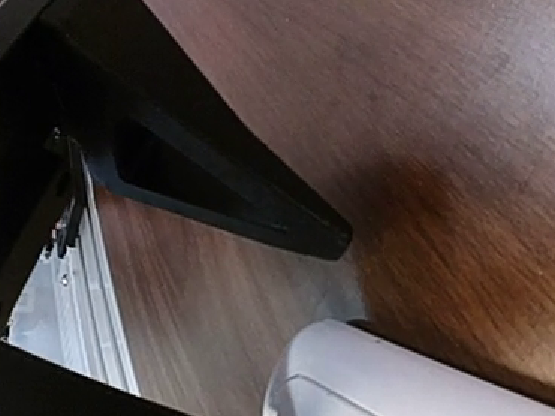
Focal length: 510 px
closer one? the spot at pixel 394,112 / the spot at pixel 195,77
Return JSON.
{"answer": "spot at pixel 195,77"}

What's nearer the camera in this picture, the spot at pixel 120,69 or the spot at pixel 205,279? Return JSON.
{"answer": "spot at pixel 120,69"}

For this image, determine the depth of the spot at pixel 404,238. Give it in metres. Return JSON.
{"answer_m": 0.112}

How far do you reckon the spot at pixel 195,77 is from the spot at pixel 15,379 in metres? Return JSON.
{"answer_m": 0.064}

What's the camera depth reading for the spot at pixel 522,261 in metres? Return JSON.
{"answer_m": 0.087}

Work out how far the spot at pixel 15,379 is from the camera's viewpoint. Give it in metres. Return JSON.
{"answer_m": 0.070}

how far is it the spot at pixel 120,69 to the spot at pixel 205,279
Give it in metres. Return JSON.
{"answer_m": 0.115}

